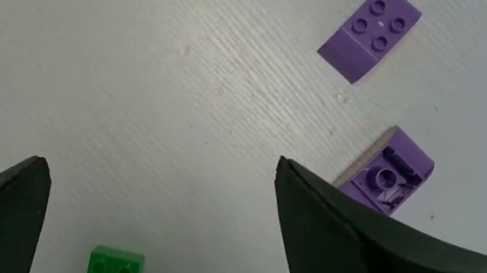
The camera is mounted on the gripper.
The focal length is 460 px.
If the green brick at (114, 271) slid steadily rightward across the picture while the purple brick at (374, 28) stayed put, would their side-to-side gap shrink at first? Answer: yes
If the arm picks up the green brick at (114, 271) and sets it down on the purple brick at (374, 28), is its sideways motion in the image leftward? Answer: no
